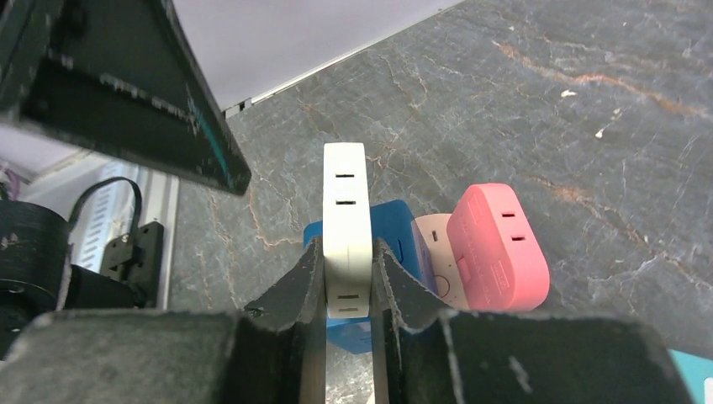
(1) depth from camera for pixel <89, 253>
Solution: I'd say 0.400 metres.
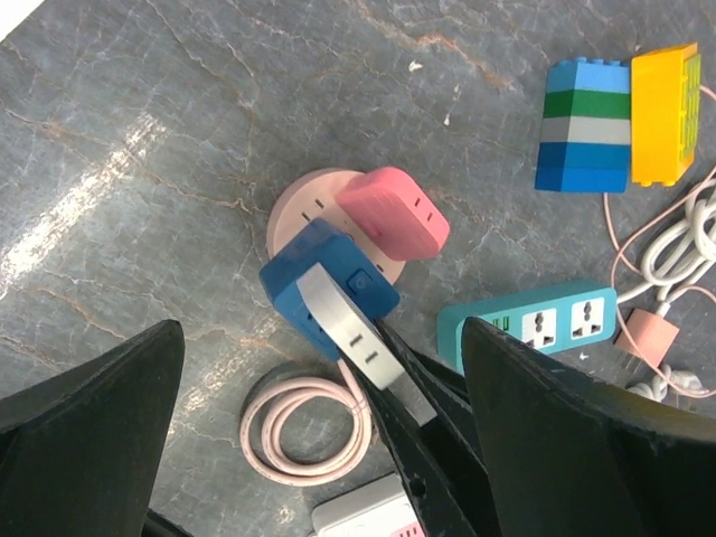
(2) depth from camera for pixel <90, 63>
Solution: I'd say 0.289 metres.
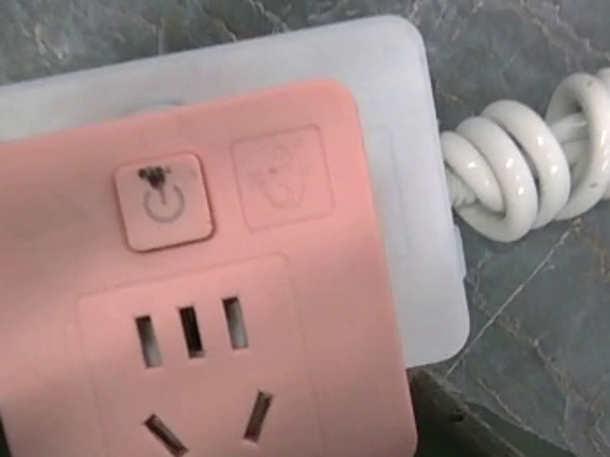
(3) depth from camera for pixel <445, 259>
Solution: I'd say 0.169 metres.
